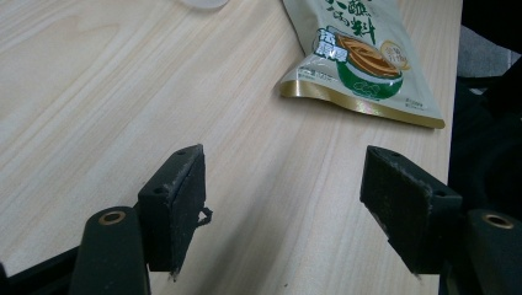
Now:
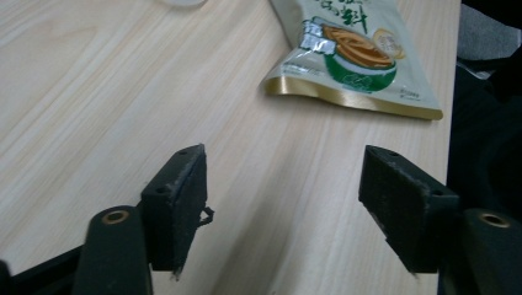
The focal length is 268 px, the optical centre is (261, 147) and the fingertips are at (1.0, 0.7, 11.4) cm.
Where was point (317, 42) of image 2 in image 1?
[330, 49]
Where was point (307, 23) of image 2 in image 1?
[322, 32]
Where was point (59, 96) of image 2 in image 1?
[83, 87]
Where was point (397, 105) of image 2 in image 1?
[402, 112]
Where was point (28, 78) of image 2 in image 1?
[54, 68]
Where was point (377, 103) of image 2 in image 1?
[384, 110]
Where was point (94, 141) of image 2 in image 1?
[116, 133]
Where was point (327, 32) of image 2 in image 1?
[340, 40]
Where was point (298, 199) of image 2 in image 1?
[309, 198]
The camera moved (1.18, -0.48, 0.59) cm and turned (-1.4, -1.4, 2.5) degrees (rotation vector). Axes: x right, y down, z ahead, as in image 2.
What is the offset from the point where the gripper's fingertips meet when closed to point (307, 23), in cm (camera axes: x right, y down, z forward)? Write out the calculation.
Match in image 1: (322, 32)
Lens distortion: small
Without the rotation = (322, 32) rotated by (1.4, 1.4, -2.5) degrees = (324, 21)
Shift in x = 324 - 307 = 17 px
Pixels from centre = 324 - 261 = 63 px
Depth = (focal length * move right - pixels from centre * move ahead) / shift = (268 * 1.18 - 63 * 0.59) / 17 = (316.24 - 37.17) / 17 = 279.07 / 17 = 16.4 cm
Right of the camera = (x - centre x) * depth / focal length = (307 - 261) * 16.4 / 268 = 2.8 cm
Down from the camera = (y - centre y) * depth / focal length = (23 - 147) * 16.4 / 268 = -7.6 cm
Offset = (right, down, depth) - fingertips = (2.8, -7.6, 16.4) - (1.0, 0.7, 11.4) = (1.8, -8.3, 5.0) cm
Between the fingers? no
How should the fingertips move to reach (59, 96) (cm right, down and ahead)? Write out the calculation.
Match in image 1: (83, 87)
Lens distortion: small
Without the rotation = (83, 87) rotated by (1.4, 1.4, -2.5) degrees = (89, 89)
Shift in x = 89 - 59 = 30 px
Pixels from centre = 89 - 261 = -172 px
Depth = (focal length * move right - pixels from centre * move ahead) / shift = (268 * 1.18 - (-172) * 0.59) / 30 = (316.24 - (-101.48)) / 30 = 417.72 / 30 = 13.9 cm
Right of the camera = (x - centre x) * depth / focal length = (59 - 261) * 13.9 / 268 = -10.5 cm
Down from the camera = (y - centre y) * depth / focal length = (96 - 147) * 13.9 / 268 = -2.6 cm
Offset = (right, down, depth) - fingertips = (-10.5, -2.6, 13.9) - (1.0, 0.7, 11.4) = (-11.5, -3.3, 2.5) cm
Between the fingers? no
